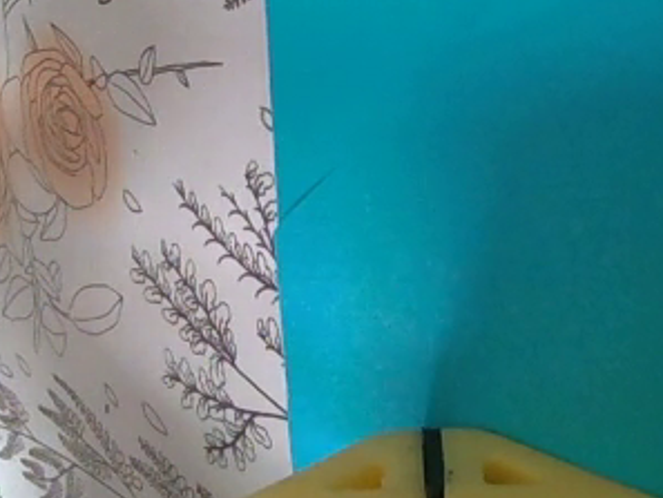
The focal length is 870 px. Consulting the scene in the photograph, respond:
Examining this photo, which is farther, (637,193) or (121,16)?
(121,16)

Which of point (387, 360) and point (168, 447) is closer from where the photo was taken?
point (387, 360)

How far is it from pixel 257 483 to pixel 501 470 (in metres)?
0.055

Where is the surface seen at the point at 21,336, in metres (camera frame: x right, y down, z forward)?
(-0.059, 0.016, 0.178)

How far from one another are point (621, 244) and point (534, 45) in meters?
0.019

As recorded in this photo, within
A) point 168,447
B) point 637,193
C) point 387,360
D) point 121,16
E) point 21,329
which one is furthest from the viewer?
point 21,329

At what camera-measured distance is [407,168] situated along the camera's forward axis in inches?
3.45

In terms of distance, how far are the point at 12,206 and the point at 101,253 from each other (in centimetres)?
3.0

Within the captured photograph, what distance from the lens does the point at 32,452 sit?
0.192m

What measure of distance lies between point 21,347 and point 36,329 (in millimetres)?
11

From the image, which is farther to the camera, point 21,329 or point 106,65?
point 21,329

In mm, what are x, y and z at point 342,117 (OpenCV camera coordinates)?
(1, -14, 92)

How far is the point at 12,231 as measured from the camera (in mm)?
167

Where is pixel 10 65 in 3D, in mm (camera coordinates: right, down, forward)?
(-53, -31, 148)

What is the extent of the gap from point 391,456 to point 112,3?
0.073 meters

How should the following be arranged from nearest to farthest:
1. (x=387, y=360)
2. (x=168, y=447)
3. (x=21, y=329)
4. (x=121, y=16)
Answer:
1. (x=387, y=360)
2. (x=121, y=16)
3. (x=168, y=447)
4. (x=21, y=329)

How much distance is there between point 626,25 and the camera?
0.066 m

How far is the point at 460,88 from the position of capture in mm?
80

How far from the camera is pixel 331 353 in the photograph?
0.343 ft

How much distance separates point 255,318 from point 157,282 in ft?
0.075

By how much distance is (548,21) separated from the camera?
0.233ft

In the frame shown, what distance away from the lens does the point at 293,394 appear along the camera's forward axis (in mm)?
112

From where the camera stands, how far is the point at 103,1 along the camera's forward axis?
0.121 meters
